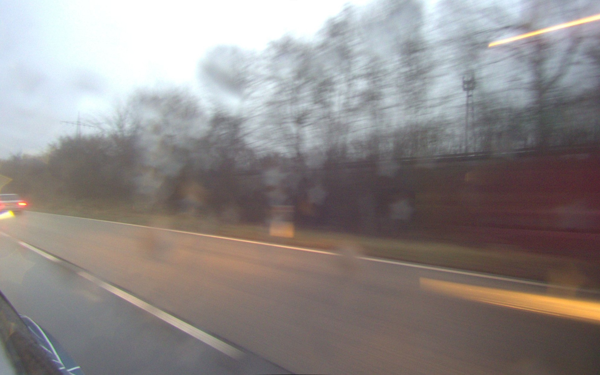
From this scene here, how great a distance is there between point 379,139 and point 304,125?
453cm

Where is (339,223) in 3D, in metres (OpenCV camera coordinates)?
(2.27, 1.87, 16.01)

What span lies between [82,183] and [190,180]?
20.2 metres

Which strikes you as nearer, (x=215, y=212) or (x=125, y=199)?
(x=215, y=212)

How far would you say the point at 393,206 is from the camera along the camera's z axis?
1241cm

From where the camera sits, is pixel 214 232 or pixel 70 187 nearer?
pixel 214 232

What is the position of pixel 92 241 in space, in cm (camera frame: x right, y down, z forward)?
(-614, 161, 941)

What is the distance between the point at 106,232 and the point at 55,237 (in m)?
1.46

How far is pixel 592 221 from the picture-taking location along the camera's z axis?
26.4 feet

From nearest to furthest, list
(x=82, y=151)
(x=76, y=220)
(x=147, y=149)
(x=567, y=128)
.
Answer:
(x=567, y=128)
(x=76, y=220)
(x=147, y=149)
(x=82, y=151)

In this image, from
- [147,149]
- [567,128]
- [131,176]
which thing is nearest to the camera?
[567,128]

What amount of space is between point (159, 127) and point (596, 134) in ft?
71.3

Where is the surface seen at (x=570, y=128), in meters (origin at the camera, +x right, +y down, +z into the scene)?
(7.67, -1.56, 8.70)

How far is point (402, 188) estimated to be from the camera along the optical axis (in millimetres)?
12026

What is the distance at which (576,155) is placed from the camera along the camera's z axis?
8.48 m

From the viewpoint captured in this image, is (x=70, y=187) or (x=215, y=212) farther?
(x=70, y=187)

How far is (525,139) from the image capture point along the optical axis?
425 inches

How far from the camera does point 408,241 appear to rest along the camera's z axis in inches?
393

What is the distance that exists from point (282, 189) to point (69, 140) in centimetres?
2816

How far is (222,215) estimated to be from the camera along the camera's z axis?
18.0 meters

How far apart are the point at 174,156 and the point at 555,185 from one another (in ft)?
67.0

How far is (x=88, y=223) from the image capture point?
1460 centimetres

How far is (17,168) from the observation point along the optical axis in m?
52.7
